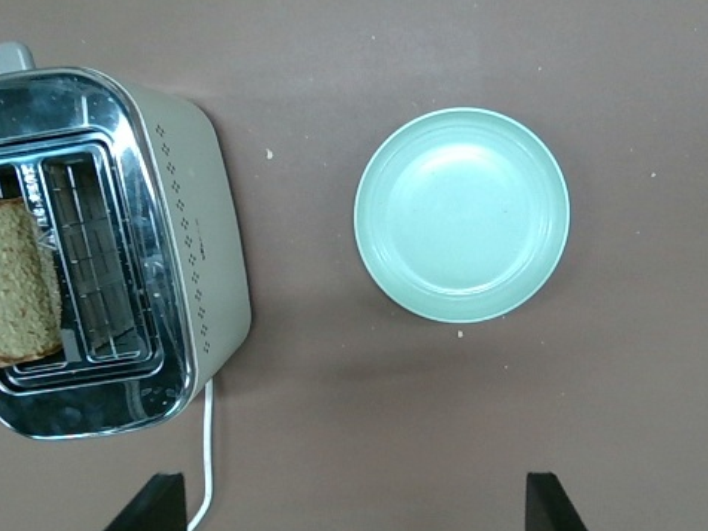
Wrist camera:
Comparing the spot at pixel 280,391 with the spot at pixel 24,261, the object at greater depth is the spot at pixel 280,391.
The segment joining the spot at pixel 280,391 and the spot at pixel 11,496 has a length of 31.4 centimetres.
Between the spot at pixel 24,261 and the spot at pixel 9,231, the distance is 2.2 centimetres.
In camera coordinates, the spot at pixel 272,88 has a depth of 54.0 centimetres.
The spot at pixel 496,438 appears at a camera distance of 58.2 centimetres.
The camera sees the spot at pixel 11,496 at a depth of 63.2 centimetres.
